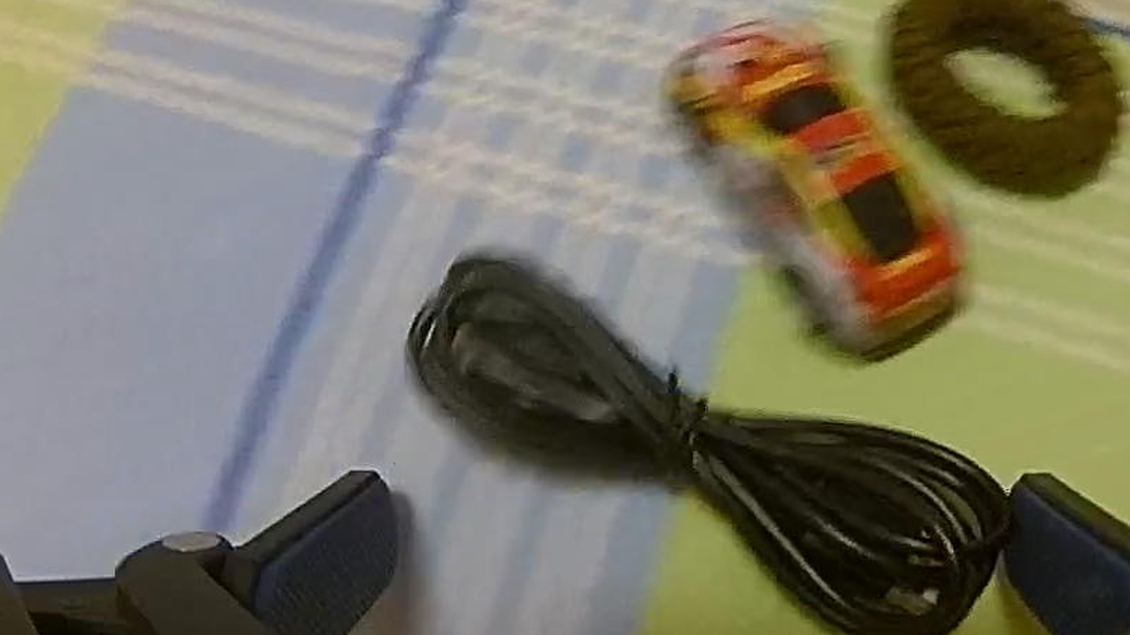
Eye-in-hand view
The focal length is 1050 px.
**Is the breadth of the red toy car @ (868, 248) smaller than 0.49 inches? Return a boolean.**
false

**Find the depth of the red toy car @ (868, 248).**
approx. 16 centimetres

